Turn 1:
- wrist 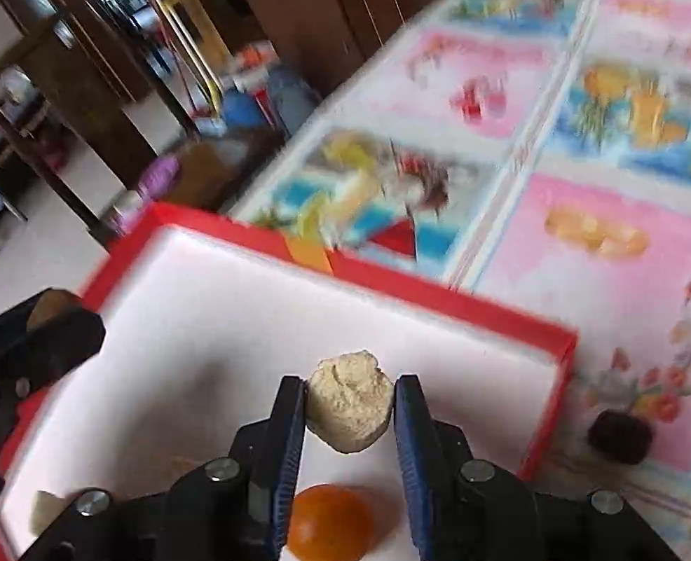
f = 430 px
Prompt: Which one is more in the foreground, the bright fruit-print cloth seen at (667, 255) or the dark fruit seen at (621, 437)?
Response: dark fruit

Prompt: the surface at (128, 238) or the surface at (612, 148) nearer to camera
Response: surface at (612, 148)

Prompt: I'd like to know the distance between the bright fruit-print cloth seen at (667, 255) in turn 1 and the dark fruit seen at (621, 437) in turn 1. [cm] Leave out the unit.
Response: 9.1

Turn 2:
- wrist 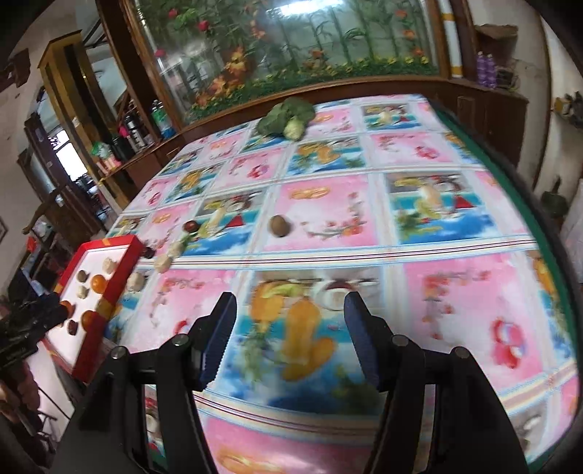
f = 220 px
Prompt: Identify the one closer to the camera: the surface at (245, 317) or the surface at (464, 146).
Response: surface at (245, 317)

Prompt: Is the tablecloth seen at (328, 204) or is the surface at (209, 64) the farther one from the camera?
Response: surface at (209, 64)

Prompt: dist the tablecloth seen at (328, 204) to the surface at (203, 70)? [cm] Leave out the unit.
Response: 137.5

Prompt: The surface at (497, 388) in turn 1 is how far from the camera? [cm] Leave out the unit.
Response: 15.1

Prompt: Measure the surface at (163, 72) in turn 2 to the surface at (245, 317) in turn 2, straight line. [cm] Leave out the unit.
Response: 164.3

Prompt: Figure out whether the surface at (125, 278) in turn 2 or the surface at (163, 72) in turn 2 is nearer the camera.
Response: surface at (125, 278) in turn 2

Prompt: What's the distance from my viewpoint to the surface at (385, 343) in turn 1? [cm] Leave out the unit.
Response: 17.6

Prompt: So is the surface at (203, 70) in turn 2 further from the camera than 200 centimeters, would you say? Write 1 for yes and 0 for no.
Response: 0

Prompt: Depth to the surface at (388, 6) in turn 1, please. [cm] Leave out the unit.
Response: 114.6

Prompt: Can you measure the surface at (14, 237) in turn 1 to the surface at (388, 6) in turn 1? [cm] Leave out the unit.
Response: 302.1

